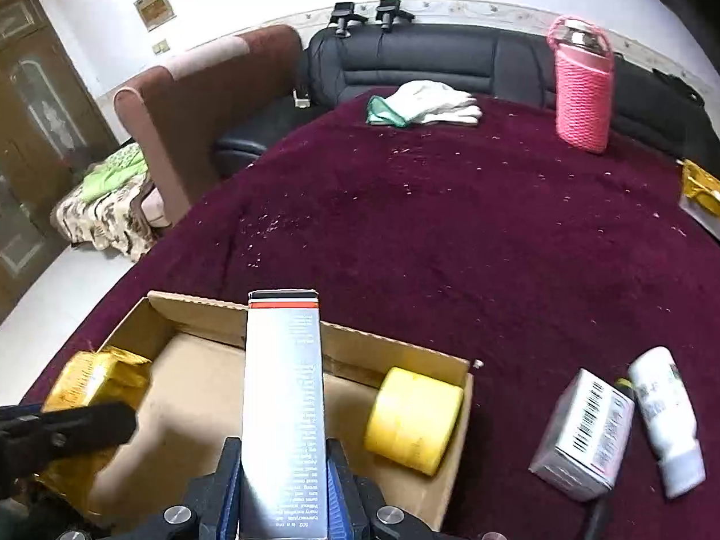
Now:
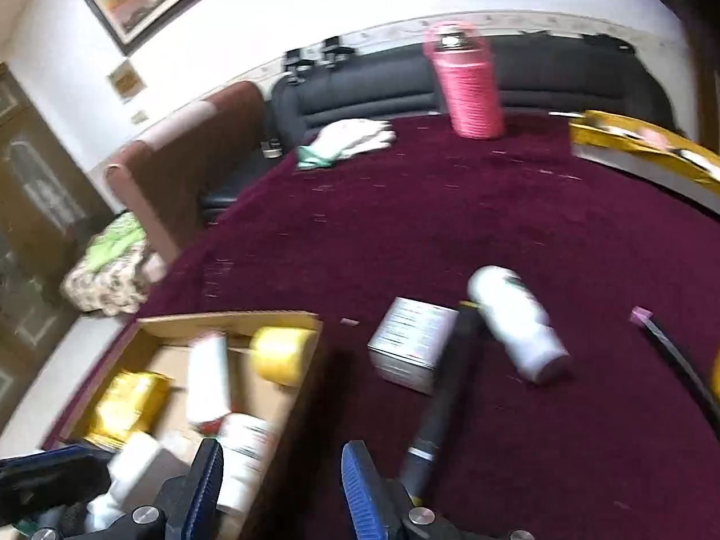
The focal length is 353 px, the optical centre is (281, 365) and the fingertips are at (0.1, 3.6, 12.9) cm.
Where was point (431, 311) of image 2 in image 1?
[611, 396]
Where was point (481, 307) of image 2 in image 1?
[639, 392]
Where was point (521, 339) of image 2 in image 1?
[677, 455]
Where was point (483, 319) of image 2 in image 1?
[641, 411]
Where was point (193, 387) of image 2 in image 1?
[248, 423]
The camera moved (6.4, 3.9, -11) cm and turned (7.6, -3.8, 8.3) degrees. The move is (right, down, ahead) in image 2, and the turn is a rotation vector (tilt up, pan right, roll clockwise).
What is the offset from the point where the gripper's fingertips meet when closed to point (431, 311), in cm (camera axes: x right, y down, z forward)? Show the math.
In image 1: (611, 396)
Lens distortion: too large to triangulate
Estimated depth ≈ 20.5 cm
Right of the camera ≈ 9.4 cm
Down from the camera ≈ -3.4 cm
From the fingertips = (right, down, depth) - fingertips = (9.4, -3.4, 20.5) - (0.1, 3.6, 12.9) = (9.3, -7.0, 7.6) cm
Is that point where the fingertips would close? no
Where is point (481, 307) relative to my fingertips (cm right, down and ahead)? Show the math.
In image 1: (639, 392)
Lens distortion: too large to triangulate
Estimated depth ≈ 21.5 cm
Right of the camera ≈ 13.9 cm
Down from the camera ≈ -4.0 cm
From the fingertips = (right, down, depth) - fingertips = (13.9, -4.0, 21.5) - (0.1, 3.6, 12.9) = (13.8, -7.6, 8.6) cm
Is that point where the fingertips would close? no
